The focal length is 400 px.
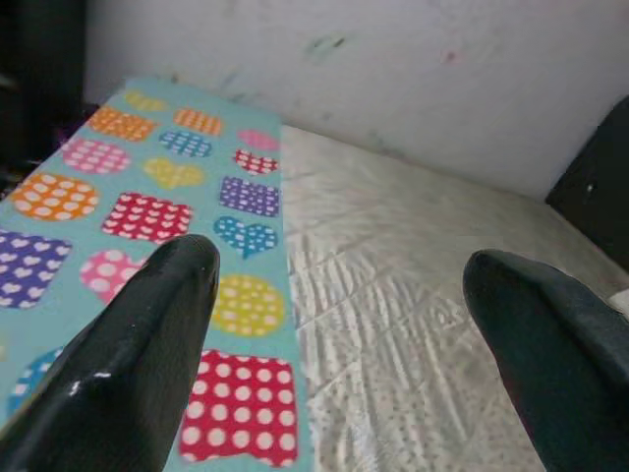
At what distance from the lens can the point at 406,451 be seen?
0.508 meters

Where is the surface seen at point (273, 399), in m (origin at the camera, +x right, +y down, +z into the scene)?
(-0.056, 0.204, 0.503)

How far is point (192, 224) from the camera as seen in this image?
737 millimetres

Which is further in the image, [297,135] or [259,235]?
[297,135]

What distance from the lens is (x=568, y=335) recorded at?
0.066 metres

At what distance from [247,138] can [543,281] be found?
44.44 inches

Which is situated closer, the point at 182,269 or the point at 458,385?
the point at 182,269

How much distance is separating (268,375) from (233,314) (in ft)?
0.370

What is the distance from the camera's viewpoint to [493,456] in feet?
1.792

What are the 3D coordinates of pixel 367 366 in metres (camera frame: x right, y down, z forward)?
(0.073, 0.194, 0.603)

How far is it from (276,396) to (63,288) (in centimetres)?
31.7

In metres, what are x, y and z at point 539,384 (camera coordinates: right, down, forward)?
(0.040, 0.027, 0.073)

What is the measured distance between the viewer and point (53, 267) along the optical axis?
55.3 cm

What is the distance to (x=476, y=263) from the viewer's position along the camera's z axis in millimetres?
100

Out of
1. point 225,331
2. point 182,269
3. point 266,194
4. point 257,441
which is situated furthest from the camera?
point 266,194

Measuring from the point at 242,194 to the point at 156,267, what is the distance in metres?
0.826

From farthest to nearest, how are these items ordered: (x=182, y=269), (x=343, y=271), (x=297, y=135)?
(x=297, y=135) → (x=343, y=271) → (x=182, y=269)

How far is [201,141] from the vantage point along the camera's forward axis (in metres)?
1.021

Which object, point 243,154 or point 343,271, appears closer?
point 343,271

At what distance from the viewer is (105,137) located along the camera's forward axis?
34.25 inches

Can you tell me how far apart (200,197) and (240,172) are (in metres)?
0.169

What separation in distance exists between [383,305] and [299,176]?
1.540 feet

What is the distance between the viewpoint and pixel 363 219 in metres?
0.994
